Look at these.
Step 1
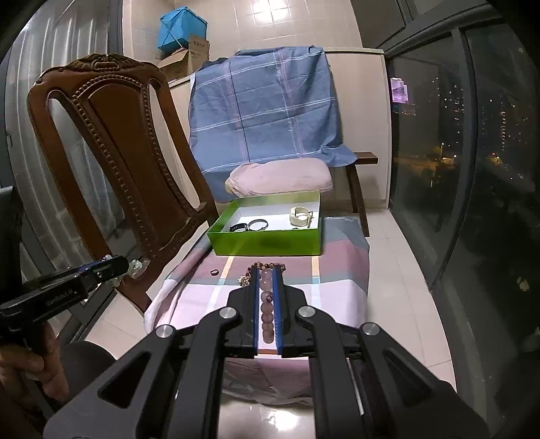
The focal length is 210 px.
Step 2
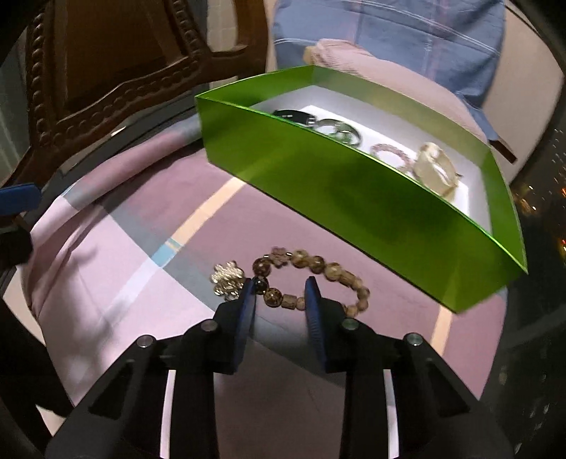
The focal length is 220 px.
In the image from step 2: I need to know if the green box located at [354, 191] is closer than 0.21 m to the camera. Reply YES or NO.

YES

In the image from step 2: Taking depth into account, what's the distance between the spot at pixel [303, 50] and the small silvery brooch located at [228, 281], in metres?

0.870 m

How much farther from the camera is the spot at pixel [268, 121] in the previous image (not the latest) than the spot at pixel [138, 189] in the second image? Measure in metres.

0.990 m

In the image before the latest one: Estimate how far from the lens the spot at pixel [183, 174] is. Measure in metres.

1.578 m

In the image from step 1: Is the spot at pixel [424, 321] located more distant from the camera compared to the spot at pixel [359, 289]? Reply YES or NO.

YES

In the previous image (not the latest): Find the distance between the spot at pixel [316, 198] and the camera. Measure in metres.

0.606 m

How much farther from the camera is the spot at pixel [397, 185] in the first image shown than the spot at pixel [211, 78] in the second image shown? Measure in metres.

0.987 m

